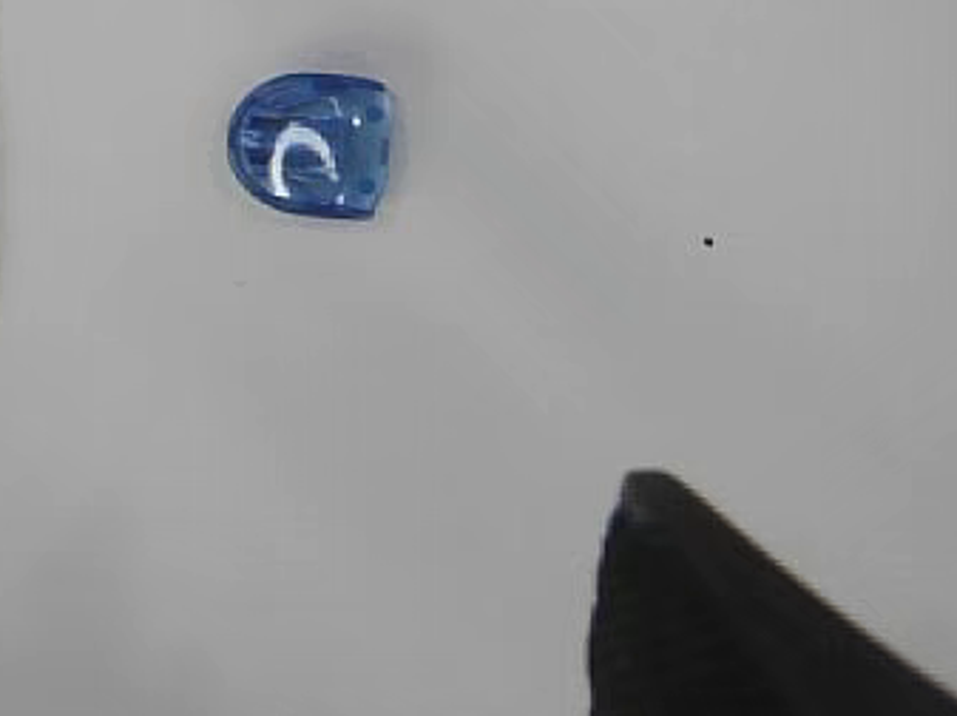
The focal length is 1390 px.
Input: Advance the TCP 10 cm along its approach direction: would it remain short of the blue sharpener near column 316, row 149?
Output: Yep.
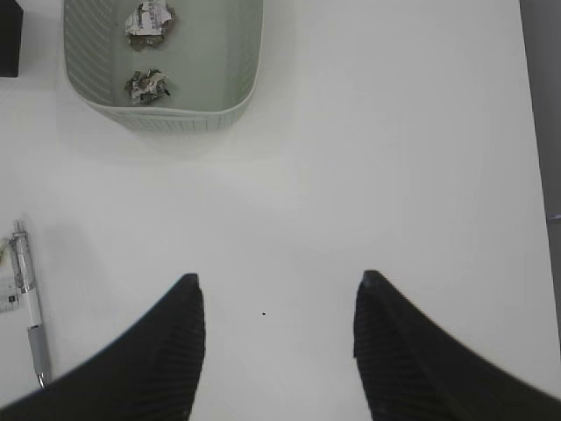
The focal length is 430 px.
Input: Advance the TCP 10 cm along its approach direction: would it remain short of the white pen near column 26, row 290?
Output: Yep.
